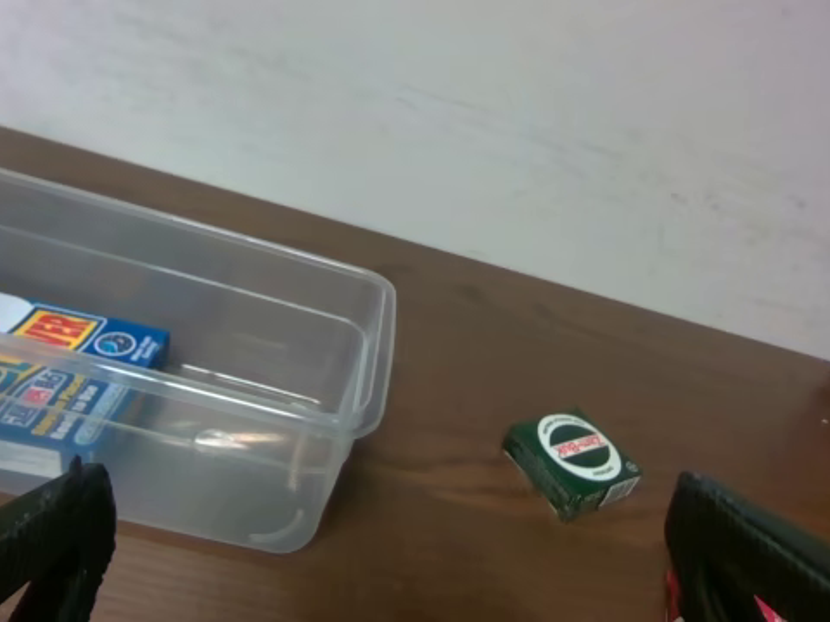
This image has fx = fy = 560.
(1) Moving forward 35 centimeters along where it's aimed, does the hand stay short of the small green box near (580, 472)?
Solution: No.
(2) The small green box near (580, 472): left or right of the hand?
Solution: Right.
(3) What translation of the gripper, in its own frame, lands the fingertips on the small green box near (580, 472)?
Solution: 11.4 centimeters right, 16.0 centimeters down and 19.6 centimeters forward.
